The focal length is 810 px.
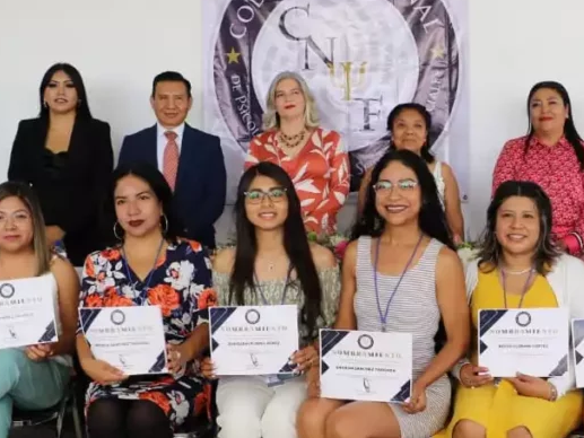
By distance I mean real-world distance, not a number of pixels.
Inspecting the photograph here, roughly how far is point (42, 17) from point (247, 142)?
146 centimetres

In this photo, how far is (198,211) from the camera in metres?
4.13

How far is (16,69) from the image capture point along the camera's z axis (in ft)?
16.6

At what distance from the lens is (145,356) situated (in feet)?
9.29

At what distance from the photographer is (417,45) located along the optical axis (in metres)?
4.48

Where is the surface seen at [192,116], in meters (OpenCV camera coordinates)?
(-0.57, -0.60, 4.81)

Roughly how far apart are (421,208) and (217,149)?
1588mm

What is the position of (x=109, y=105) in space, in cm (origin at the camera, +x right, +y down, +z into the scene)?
(-107, -67, 495)

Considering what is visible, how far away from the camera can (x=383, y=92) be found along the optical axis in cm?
454

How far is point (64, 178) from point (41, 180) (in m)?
0.13

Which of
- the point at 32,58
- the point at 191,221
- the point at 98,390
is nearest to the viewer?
the point at 98,390

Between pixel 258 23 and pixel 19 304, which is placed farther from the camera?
pixel 258 23

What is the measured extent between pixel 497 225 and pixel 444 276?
26 centimetres

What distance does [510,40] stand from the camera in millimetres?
4408

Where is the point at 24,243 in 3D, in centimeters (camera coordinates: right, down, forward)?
(-100, 9, 321)

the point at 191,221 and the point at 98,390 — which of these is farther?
the point at 191,221

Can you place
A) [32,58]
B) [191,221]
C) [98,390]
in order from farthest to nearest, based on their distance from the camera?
[32,58] > [191,221] > [98,390]

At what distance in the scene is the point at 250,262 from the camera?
2991 millimetres

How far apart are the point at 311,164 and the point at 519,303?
4.63 feet

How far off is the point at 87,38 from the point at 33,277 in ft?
7.16

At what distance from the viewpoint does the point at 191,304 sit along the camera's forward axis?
3074 mm

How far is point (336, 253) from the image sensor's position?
3.30 metres
